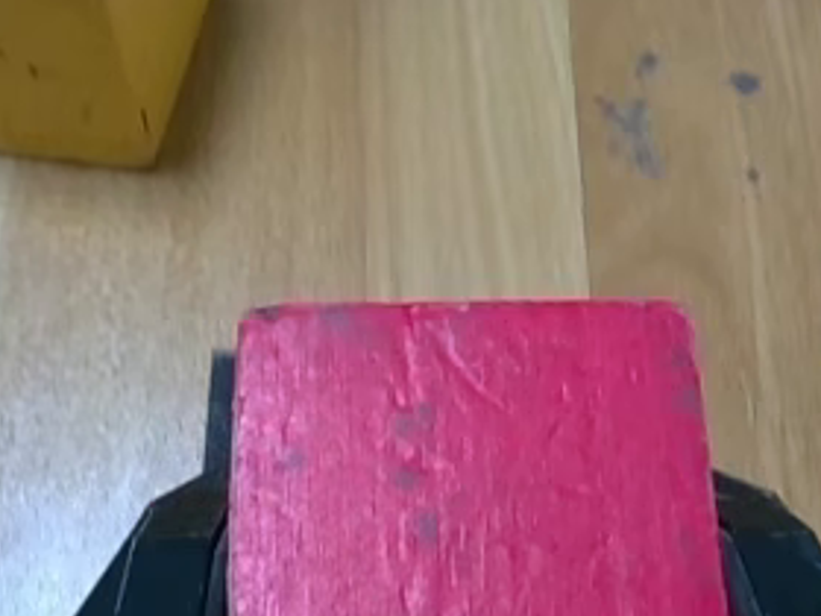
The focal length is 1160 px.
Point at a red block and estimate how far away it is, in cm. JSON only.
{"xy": [476, 550], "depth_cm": 9.8}
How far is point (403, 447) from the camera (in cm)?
10.2
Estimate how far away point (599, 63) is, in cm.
17.2
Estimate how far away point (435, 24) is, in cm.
17.6
